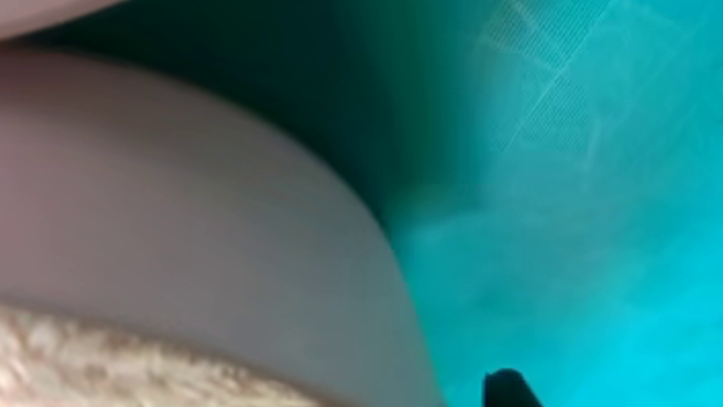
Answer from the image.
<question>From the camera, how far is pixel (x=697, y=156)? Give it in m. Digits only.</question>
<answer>0.097</answer>
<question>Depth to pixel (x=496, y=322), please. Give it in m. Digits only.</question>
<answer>0.127</answer>
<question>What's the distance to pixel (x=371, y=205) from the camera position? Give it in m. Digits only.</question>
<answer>0.106</answer>
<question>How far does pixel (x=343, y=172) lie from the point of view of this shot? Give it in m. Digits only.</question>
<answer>0.102</answer>
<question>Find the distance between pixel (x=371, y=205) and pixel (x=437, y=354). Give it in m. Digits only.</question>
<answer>0.044</answer>
